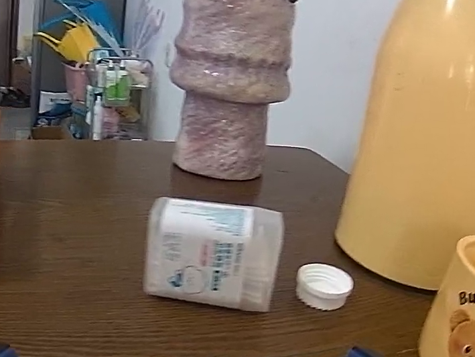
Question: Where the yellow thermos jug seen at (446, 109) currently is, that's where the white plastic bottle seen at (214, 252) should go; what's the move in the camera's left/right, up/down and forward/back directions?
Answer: 176 mm right; 104 mm up; 16 mm forward

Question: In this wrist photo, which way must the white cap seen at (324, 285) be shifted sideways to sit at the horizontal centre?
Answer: left

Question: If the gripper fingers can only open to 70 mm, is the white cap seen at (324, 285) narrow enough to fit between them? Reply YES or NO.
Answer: YES

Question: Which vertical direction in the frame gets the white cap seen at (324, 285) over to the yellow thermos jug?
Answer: up

